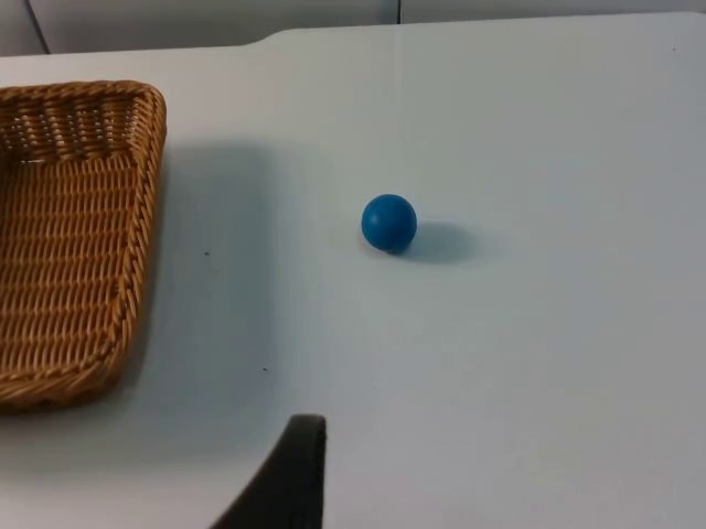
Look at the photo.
(1) Which sits further from the lens, the ball @ (388,220) or the surface at (473,117)?
Solution: the surface at (473,117)
(2) What's the camera's distance to the surface at (291,42)?
Solution: approx. 72.1cm
(3) Work out which of the surface at (367,492) and the surface at (297,351) is closer to the camera.
Solution: the surface at (367,492)
